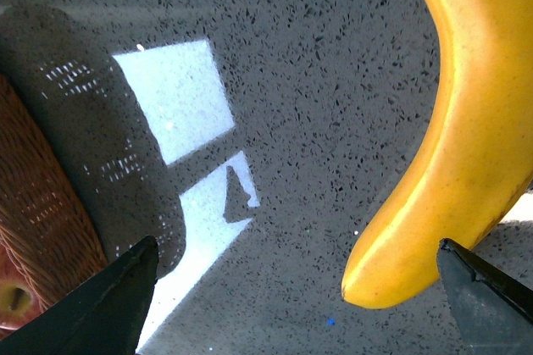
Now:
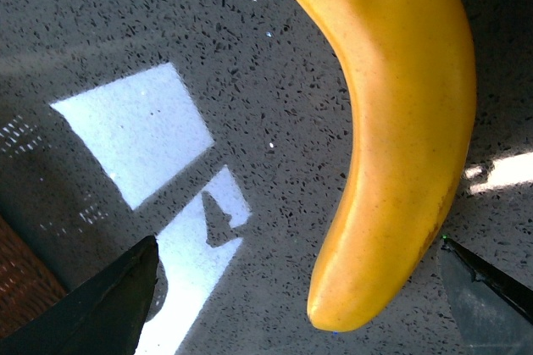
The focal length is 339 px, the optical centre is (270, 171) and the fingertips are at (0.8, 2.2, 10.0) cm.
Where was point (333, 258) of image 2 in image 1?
[387, 232]
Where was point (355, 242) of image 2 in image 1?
[415, 218]
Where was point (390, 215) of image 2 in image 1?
[459, 196]
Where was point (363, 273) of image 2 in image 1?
[415, 249]
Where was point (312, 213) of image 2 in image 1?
[362, 191]
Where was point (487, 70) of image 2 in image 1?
out of view
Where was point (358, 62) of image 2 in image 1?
[466, 38]
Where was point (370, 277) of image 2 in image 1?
[422, 255]
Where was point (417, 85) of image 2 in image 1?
[524, 68]
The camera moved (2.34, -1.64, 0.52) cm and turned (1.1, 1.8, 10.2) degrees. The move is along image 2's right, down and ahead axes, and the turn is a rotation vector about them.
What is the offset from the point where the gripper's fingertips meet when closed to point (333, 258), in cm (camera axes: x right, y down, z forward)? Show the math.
Same point in image 1: (387, 232)
Lens distortion: small
With the camera's turn undone = (387, 232) rotated by (-1.1, -1.8, -10.2) degrees = (385, 217)
Shift in x = 385 - 333 = 52 px
Pixels from centre = 385 - 270 = 115 px
Depth = (focal length × move right - pixels from centre × move ahead) / shift = (339 × 2.34 - 115 × 0.52) / 52 = (793.26 - 59.8) / 52 = 733.46 / 52 = 14.1 cm
Right of the camera = (x - centre x) × depth / focal length = (333 - 270) × 14.1 / 339 = 2.6 cm
Down from the camera = (y - centre y) × depth / focal length = (258 - 171) × 14.1 / 339 = 3.6 cm
Offset = (right, down, depth) - fingertips = (2.6, 3.6, 14.1) - (0.8, 2.2, 10.0) = (1.8, 1.4, 4.1) cm
Between the fingers? no
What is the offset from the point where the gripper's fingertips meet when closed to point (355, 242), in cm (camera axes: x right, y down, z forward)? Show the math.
Same point in image 1: (415, 218)
Lens distortion: small
With the camera's turn undone = (415, 218) rotated by (-1.1, -1.8, -10.2) degrees = (409, 199)
Shift in x = 409 - 355 = 54 px
Pixels from centre = 409 - 270 = 139 px
Depth = (focal length × move right - pixels from centre × move ahead) / shift = (339 × 2.34 - 139 × 0.52) / 54 = (793.26 - 72.28) / 54 = 720.98 / 54 = 13.4 cm
Right of the camera = (x - centre x) × depth / focal length = (355 - 270) × 13.4 / 339 = 3.4 cm
Down from the camera = (y - centre y) × depth / focal length = (242 - 171) × 13.4 / 339 = 2.8 cm
Offset = (right, down, depth) - fingertips = (3.4, 2.8, 13.4) - (0.8, 2.2, 10.0) = (2.6, 0.6, 3.4) cm
Between the fingers? no
